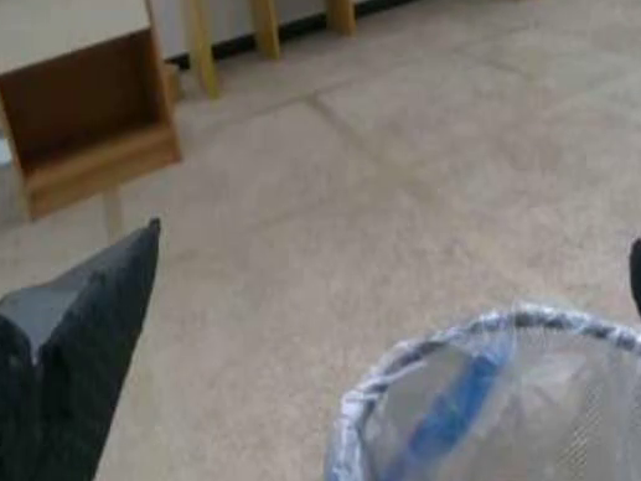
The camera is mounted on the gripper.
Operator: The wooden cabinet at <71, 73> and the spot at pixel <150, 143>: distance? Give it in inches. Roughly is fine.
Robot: roughly 10 in
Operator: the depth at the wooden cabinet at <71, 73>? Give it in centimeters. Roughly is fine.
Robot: roughly 165 cm
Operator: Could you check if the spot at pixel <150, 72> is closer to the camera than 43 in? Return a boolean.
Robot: false
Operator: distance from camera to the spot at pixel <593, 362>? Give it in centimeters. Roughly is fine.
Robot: roughly 39 cm
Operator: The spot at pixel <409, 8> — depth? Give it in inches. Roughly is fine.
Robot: roughly 103 in
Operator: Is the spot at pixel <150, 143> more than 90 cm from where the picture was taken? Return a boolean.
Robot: true
